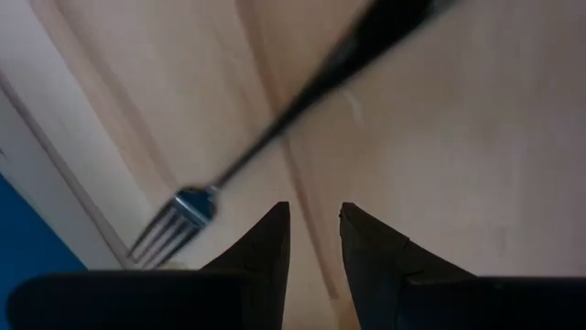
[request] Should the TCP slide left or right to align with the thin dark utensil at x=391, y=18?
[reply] Right
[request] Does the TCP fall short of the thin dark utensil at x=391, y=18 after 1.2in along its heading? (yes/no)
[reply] No
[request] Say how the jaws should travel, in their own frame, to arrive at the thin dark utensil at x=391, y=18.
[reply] Right 0.9in, up 2.7in, forward 0.6in
